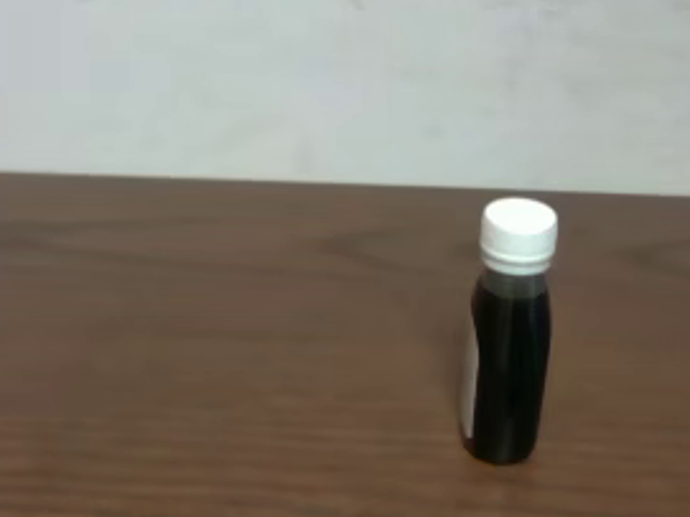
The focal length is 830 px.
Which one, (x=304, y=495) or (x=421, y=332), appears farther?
(x=421, y=332)

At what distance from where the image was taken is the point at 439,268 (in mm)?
517

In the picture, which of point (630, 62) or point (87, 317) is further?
point (630, 62)

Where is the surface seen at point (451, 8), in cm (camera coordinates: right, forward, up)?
(7.4, 56.1, 16.7)

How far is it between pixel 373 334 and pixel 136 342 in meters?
0.122

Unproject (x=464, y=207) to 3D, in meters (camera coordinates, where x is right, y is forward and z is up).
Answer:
(0.088, 0.593, 0.036)

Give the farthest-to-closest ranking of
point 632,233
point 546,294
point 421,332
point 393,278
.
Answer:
point 632,233, point 393,278, point 421,332, point 546,294

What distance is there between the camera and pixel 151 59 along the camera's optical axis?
0.601m

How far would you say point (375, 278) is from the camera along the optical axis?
0.506 m

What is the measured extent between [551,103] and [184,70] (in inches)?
10.01

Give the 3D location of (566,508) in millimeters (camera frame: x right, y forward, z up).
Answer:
(93, 332, -105)

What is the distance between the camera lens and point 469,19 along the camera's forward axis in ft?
1.846

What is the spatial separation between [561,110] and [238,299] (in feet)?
0.881

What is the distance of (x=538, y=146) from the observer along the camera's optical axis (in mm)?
600

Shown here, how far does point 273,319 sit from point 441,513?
0.170 m

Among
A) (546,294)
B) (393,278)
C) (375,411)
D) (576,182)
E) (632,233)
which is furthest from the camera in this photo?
(576,182)

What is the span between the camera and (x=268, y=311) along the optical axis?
18.76 inches

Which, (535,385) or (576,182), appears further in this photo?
(576,182)

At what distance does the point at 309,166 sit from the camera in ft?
2.055

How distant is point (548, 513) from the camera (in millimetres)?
330

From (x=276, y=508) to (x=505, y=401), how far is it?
10.3cm

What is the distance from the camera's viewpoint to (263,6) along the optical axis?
0.575 meters

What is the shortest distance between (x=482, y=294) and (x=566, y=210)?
281mm
